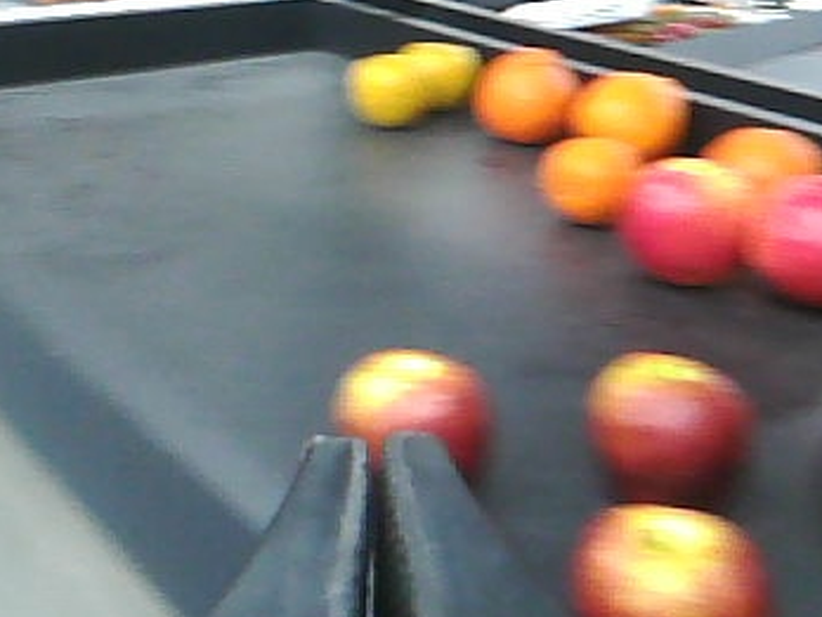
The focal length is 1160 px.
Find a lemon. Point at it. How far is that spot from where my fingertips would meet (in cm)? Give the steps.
Where the fingertips would meet: at (370, 525), depth ≈ 12.0 cm
Lemon: at (386, 81), depth ≈ 120.2 cm
Ahead = object depth − fingertip depth = 120.2 − 12.0 = 108.2 cm
Right of the fingertips ≈ 1.7 cm
Down from the fingertips ≈ -18.8 cm
Straight-line distance = √(ahead² + right² + down²) = √(108.2² + 1.7² + (-18.8)²) = 109.8 cm
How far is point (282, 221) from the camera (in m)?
0.973
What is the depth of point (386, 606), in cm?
10.4
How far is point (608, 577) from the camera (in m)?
0.447
